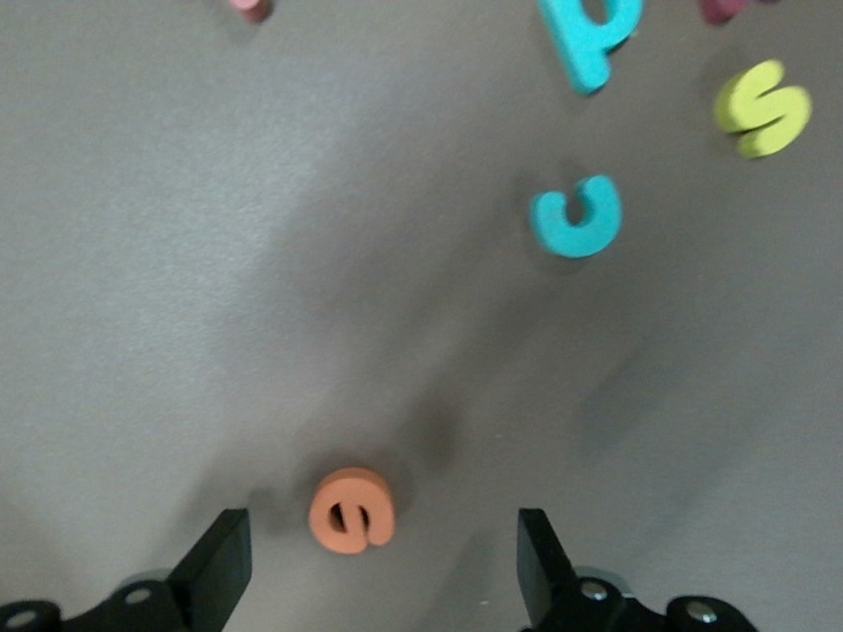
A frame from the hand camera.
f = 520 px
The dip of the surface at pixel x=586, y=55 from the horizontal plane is 3°.
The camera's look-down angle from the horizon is 80°.
